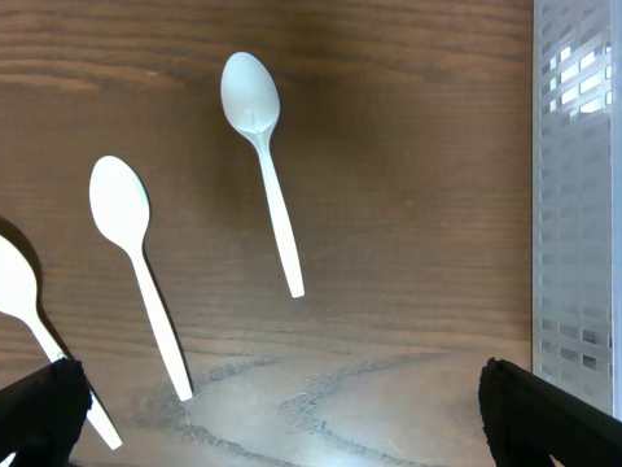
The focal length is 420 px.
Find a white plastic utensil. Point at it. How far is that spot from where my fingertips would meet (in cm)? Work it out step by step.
Where the fingertips would meet: pixel (273, 384), depth ≈ 9.5 cm
White plastic utensil: pixel (246, 84), depth ≈ 28.1 cm
Ahead = object depth - fingertip depth = 28.1 - 9.5 = 18.6 cm
Right of the fingertips ≈ -2.0 cm
Down from the fingertips ≈ -13.4 cm
Straight-line distance = sqrt(ahead^2 + right^2 + down^2) = sqrt(18.6^2 + (-2.0)^2 + (-13.4)^2) = 23.0 cm
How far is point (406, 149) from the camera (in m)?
0.280
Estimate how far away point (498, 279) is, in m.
0.275
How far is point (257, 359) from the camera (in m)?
0.274
